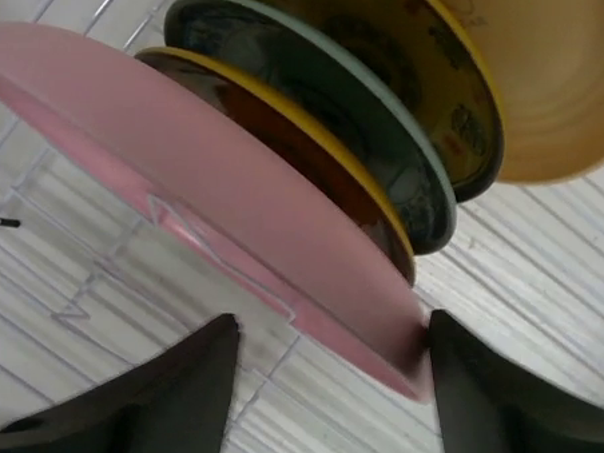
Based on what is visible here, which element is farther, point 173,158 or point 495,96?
point 495,96

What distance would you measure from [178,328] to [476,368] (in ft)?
0.813

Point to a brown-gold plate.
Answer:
(302, 151)

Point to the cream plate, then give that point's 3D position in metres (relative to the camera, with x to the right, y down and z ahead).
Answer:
(563, 38), at (0.085, -0.061, 0.167)

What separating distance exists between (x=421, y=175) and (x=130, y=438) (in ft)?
0.455

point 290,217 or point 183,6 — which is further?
point 183,6

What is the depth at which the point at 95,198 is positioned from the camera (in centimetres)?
32.0

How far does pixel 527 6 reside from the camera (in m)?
0.167

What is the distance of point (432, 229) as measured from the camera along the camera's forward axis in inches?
8.23

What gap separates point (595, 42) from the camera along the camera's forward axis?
0.158 metres

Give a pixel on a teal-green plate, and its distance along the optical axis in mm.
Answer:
(322, 84), 185 mm

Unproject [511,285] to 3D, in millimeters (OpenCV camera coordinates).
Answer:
(127, 36, 310)

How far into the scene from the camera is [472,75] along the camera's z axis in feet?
0.582

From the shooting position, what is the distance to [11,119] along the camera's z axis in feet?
1.055

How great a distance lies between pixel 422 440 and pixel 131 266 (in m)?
0.203

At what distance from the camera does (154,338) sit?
0.317 m

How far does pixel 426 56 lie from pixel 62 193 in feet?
0.750

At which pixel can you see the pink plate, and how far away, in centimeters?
[189, 185], 10.8 centimeters

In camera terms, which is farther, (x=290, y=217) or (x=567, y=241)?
(x=567, y=241)

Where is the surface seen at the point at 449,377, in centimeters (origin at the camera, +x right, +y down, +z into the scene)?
(3.2, 3.3, 11.0)

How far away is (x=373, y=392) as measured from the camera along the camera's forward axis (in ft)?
1.023
